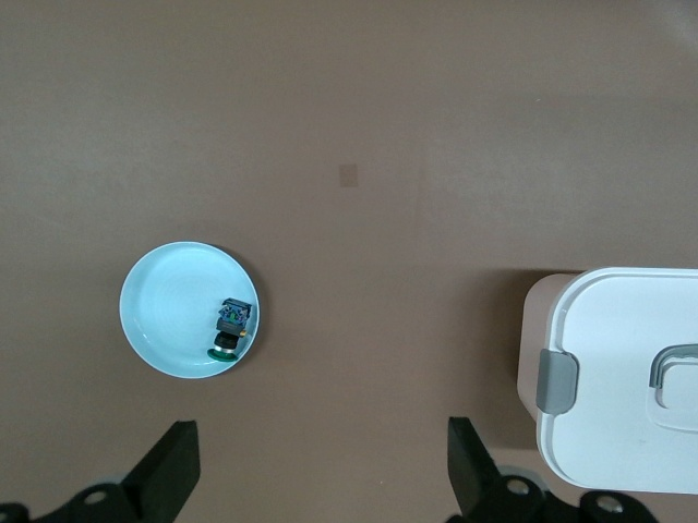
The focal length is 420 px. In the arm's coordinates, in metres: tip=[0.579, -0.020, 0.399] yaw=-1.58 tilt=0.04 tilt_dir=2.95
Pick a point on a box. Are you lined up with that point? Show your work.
Box: pixel (612, 327)
Where the gripper would land: (347, 275)
Gap right in the picture ~ 0.268 m
Gap up in the picture ~ -0.037 m
Picture right, in the arm's axes = (cos(yaw), sin(yaw)) = (cos(-1.58), sin(-1.58)) = (-0.009, -1.000)
Picture up, in the arm's axes = (-sin(yaw), cos(yaw)) = (1.000, -0.009)
Move = gap right * picture right + gap up * picture up = 0.268 * (-0.009, -1.000) + (-0.037) * (1.000, -0.009) = (-0.039, -0.268) m
Target = tip + move = (0.579, -0.020) + (-0.039, -0.268) = (0.540, -0.288) m
Distance to move = sqrt((-0.039)**2 + (-0.268)**2) = 0.271 m
Lined up (within 0.02 m)? 0.271 >= 0.02, so no
